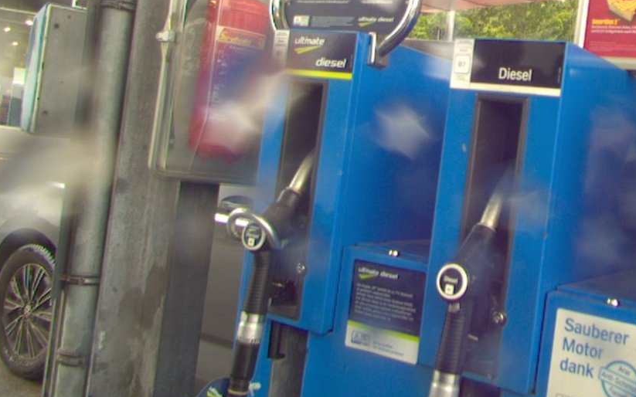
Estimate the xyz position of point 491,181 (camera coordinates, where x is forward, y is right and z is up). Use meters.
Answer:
(1.81, 0.42, 0.04)

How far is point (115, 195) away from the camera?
3.94 metres

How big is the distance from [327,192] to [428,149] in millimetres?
1398

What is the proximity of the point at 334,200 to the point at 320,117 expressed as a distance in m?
1.54

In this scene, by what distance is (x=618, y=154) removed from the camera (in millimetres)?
1259

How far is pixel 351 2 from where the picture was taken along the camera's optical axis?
1354mm

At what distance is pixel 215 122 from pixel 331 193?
3.32 feet

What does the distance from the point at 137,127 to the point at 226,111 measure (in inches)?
15.1

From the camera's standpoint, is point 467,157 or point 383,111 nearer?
point 383,111

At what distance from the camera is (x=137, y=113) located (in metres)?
2.09

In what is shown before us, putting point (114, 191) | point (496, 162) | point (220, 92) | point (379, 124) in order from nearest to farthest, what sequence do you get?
1. point (379, 124)
2. point (496, 162)
3. point (220, 92)
4. point (114, 191)

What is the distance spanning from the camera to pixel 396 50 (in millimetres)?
1370

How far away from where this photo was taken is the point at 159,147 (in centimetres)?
209

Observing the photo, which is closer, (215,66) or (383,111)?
(383,111)

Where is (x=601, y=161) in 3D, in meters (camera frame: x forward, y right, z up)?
(1.21, 0.47, 0.06)

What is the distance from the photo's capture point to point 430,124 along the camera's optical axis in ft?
4.85

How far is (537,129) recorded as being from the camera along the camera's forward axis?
1.19 metres

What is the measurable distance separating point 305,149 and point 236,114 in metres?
0.39

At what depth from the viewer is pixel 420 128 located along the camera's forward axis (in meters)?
1.44

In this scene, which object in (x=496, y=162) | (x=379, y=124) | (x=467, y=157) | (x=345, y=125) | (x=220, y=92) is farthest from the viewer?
(x=220, y=92)

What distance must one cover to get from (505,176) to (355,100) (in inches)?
25.0

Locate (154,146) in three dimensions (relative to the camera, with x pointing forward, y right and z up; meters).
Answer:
(2.09, -0.41, 0.13)

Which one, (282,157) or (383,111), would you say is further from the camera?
(282,157)
